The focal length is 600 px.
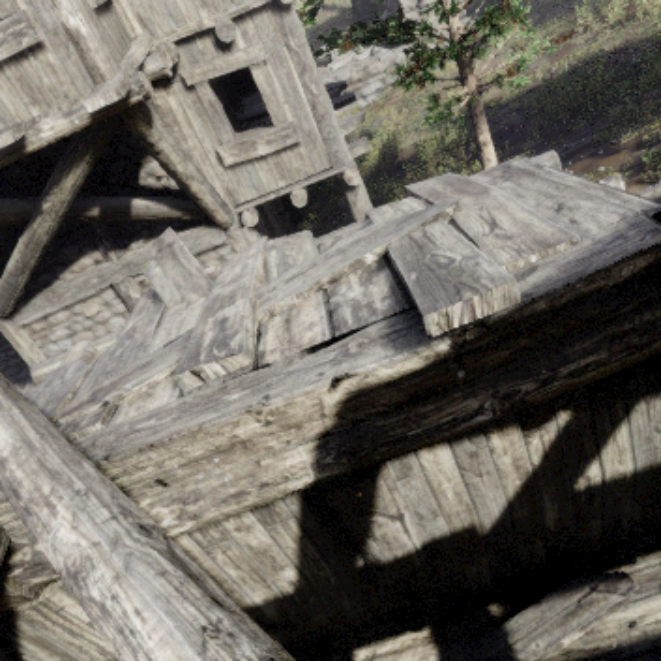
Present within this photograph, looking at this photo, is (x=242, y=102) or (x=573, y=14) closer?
(x=242, y=102)

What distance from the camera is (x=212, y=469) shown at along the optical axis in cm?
359

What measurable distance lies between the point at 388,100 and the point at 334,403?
21.5 meters

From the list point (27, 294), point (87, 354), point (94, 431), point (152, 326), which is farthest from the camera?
point (27, 294)

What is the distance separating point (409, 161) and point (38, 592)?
53.9 feet

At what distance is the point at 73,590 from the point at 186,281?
3895 mm

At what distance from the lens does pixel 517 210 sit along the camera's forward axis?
4.34 metres

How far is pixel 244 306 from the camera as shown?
4.33 metres

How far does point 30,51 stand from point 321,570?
7.22 m

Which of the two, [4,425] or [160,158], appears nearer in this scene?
[4,425]

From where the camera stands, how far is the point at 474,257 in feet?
11.8

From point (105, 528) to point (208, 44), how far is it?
953 centimetres

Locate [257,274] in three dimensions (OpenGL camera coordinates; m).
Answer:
(-0.60, 0.42, -5.13)

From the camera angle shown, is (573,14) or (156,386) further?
(573,14)

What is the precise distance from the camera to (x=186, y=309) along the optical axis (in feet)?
17.8

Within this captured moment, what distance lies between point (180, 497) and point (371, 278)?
1953mm

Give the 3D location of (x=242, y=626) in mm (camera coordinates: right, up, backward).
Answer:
(-300, -1006, -1898)

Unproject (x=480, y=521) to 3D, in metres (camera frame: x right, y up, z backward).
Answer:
(1.16, -1.48, -4.41)

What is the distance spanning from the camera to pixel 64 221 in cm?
1029

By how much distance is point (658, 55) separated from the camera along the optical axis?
14.7 m

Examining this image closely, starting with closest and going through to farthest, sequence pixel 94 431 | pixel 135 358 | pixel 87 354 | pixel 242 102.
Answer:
1. pixel 94 431
2. pixel 135 358
3. pixel 87 354
4. pixel 242 102

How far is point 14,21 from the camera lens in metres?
7.84

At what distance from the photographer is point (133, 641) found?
6.18ft
